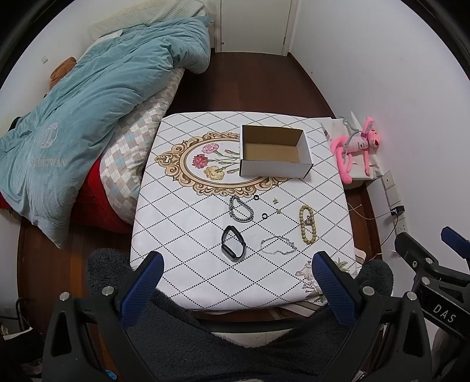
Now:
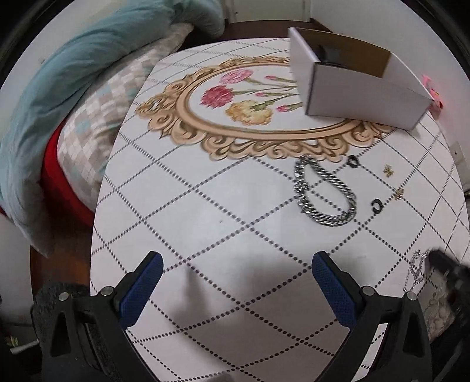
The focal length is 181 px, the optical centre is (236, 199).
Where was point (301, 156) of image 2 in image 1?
[233, 195]
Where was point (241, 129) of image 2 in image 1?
[210, 181]
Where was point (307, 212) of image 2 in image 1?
[233, 217]
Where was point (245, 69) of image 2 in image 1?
[215, 143]
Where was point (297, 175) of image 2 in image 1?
[230, 203]
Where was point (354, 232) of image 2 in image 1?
[252, 225]
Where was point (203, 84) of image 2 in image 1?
[193, 151]
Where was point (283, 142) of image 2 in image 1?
[226, 189]
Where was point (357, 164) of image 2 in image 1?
[258, 199]
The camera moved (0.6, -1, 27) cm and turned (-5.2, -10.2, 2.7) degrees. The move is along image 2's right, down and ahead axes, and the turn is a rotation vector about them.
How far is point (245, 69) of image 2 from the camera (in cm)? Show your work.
Match in image 1: (215, 143)
Lens distortion: too large to triangulate
Depth by eye ≈ 22.3 cm
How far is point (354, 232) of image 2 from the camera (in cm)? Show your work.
Match in image 1: (252, 225)
Lens distortion: too large to triangulate
Depth by eye ≈ 13.3 cm
